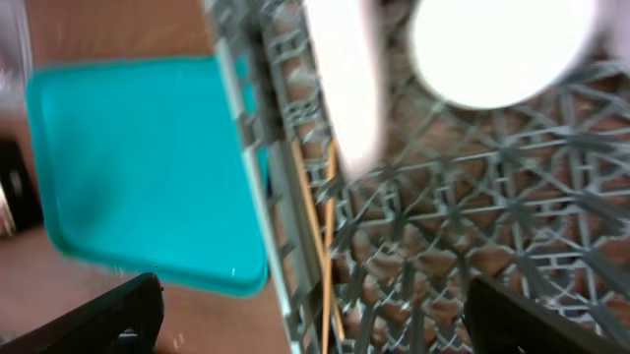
Q: Relative to the claw's center line in the wrist camera, how far up or down is the plate at x=345, y=79?
A: up 5.1 cm
Q: How far is it, along the gripper's heading, from the fingertips to the plate at x=345, y=79?
A: 7.8 cm
Q: How far left/right must the TCP travel to sit in line with the plate at x=345, y=79?
A: right 1.4 cm
